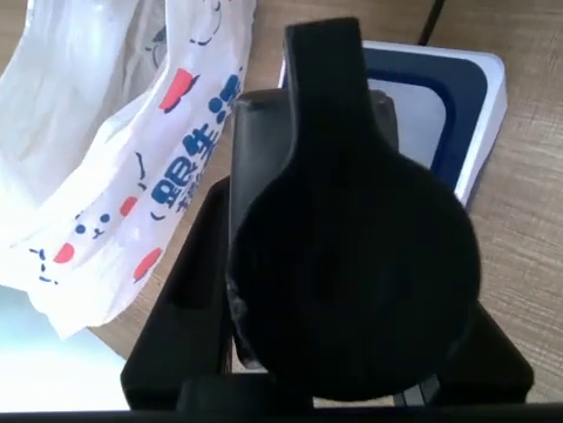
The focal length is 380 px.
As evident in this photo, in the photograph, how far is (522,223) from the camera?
184 mm

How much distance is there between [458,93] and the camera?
0.151m

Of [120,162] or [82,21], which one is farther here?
[82,21]

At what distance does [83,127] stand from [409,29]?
25.5 cm

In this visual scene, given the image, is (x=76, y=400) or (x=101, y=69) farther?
(x=76, y=400)

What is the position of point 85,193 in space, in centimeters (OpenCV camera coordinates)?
(-9.8, -0.9, 18.6)

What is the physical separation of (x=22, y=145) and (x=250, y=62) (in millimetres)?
205

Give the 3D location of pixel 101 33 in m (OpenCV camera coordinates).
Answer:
(-0.143, -0.141, 0.296)

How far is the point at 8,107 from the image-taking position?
30.4cm

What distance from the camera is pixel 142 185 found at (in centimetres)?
21.1

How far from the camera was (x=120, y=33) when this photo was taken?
29.4 cm

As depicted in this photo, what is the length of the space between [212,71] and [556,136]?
0.555 feet

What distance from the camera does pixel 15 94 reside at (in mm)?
306

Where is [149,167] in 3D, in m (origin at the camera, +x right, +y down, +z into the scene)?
(-0.072, -0.024, 0.206)

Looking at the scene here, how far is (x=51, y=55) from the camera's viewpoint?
1.006ft

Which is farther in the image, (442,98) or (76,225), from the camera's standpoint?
(76,225)

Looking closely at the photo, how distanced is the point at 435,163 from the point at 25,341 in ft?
6.222

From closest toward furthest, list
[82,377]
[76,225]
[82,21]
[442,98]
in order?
[442,98] < [76,225] < [82,21] < [82,377]

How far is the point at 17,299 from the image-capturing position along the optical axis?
160.8 centimetres

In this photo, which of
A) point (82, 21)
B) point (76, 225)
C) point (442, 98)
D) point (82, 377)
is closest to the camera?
point (442, 98)

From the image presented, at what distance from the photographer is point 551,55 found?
18.2cm

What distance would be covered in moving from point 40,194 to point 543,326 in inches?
13.59

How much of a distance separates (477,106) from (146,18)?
25.5 centimetres
